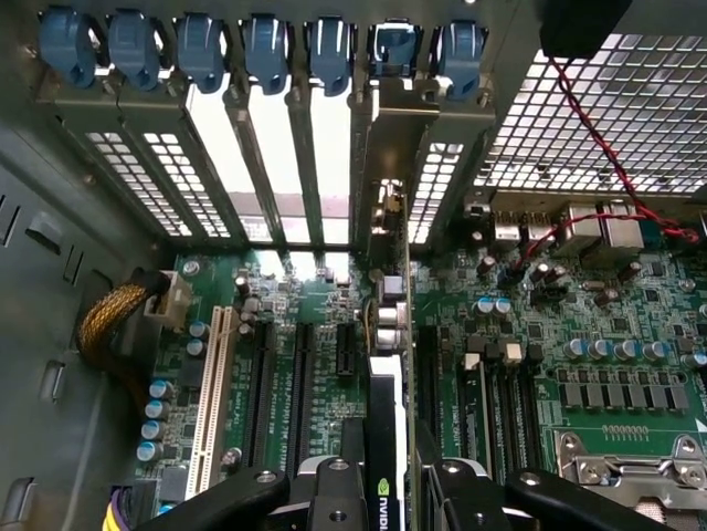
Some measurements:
From the camera's viewpoint, the farther of the gpu at (389,422) and pixel (133,211) is pixel (133,211).
From the lens, pixel (650,31) is about 0.13 m away.
Pixel (662,52) sits 0.14 m from the camera.
Relative to the camera, pixel (348,55) sits at a depth of 0.13 m.
The range from the camera to pixel (346,122) is 0.15 m.
Relative to the camera, pixel (323,440) sits at a depth of 0.20 m.
